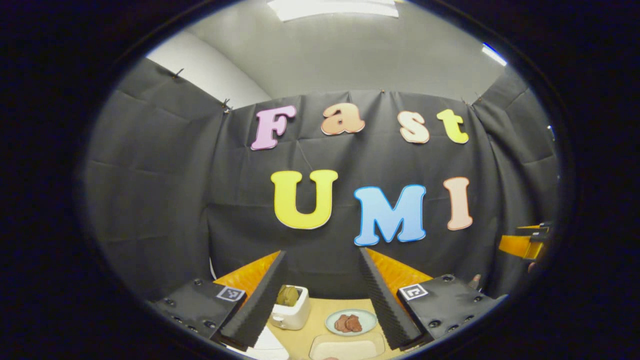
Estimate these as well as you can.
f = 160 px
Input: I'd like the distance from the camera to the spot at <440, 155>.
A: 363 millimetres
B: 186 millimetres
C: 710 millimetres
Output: C
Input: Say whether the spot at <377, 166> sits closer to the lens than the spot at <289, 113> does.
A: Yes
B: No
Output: A
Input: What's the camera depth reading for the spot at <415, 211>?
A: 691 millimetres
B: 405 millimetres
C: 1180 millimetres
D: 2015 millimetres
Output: A
